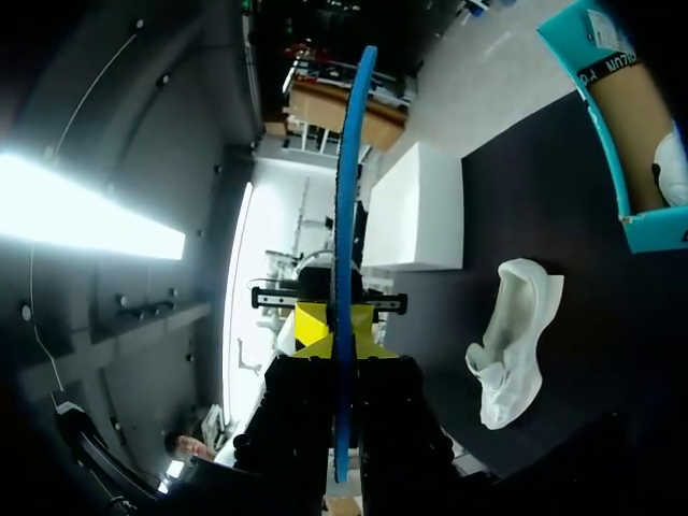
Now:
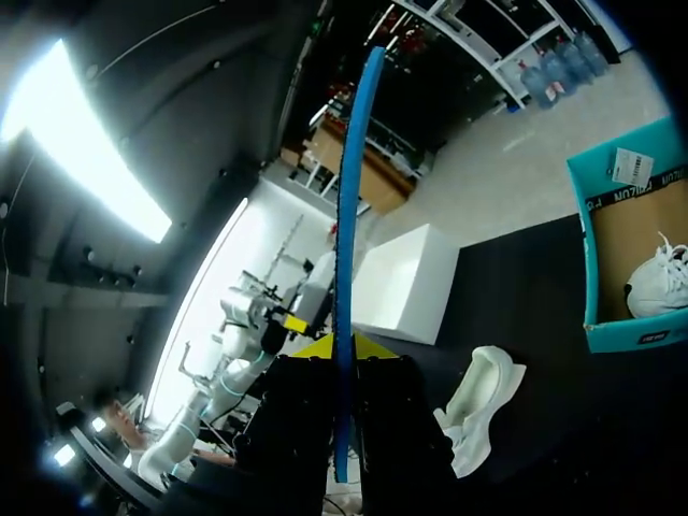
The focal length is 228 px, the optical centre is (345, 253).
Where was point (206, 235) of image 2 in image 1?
[225, 232]
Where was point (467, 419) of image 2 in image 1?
[507, 352]
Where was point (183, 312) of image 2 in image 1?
[229, 311]
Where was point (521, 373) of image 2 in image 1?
[560, 285]
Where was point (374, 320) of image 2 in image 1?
[397, 258]
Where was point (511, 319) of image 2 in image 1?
[534, 224]
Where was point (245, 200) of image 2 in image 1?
[249, 184]
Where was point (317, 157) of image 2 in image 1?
[302, 118]
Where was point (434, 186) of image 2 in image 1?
[425, 108]
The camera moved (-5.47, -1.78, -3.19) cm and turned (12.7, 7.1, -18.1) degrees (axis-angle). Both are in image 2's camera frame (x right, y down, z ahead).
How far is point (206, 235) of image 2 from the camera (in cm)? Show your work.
Same point in image 1: (225, 232)
Lens distortion: too large to triangulate
Depth by eye ≈ 428.9 cm
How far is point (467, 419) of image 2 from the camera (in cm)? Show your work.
Same point in image 1: (507, 352)
Lens distortion: too large to triangulate
Depth by eye ≈ 23.5 cm
